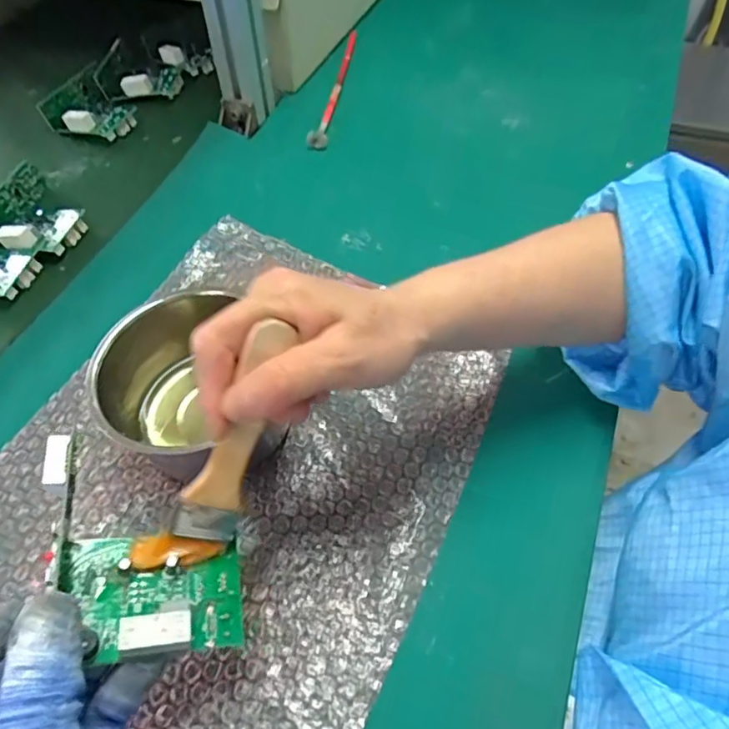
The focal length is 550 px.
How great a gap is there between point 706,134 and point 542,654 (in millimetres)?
1216

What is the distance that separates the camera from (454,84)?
672 mm

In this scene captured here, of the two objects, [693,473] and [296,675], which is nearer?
[693,473]

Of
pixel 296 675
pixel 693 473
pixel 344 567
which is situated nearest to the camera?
pixel 693 473

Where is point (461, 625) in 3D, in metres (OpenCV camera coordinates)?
(0.055, 0.148, 0.314)

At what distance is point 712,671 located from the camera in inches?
8.52

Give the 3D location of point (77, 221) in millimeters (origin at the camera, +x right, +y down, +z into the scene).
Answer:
(-266, -133, 515)

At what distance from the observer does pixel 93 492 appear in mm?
362

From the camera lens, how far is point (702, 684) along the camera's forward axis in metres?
0.22

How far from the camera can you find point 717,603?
22.5 centimetres

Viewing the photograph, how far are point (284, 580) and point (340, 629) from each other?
0.141 feet

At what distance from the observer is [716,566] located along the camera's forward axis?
23.4 cm

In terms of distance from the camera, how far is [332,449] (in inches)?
14.86

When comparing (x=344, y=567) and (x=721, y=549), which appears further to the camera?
(x=344, y=567)

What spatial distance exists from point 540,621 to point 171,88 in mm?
670

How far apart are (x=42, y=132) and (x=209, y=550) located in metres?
0.59

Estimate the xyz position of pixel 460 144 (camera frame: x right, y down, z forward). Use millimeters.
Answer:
(109, -249, 627)

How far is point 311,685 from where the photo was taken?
0.30 meters

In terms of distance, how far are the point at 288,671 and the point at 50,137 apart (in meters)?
0.62

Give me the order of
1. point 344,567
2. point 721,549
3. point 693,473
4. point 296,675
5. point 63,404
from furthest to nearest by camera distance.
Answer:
point 63,404
point 344,567
point 296,675
point 693,473
point 721,549

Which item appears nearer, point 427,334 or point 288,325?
point 288,325

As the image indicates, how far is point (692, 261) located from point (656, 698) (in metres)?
0.21

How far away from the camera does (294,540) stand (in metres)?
0.34
